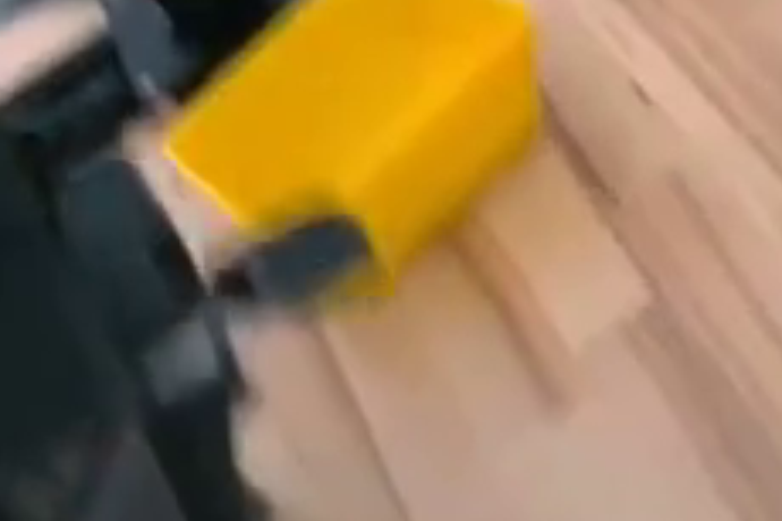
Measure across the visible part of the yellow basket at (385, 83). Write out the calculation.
Physical span ≈ 13.1 cm
Edge pixels: (280, 16), (465, 202)
Span in pixels = √((465 − 280)² + (202 − 16)²) = 262 px
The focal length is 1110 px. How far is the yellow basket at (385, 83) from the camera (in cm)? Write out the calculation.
Depth = focal length × physical span / span in pixels = 1110 × 13.1 / 262 = 55.5 cm
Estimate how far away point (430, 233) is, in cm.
52.0
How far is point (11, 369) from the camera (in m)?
0.243
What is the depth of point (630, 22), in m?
0.548
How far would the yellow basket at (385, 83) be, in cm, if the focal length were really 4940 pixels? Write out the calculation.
Depth = focal length × physical span / span in pixels = 4940 × 13.1 / 262 = 247.0 cm
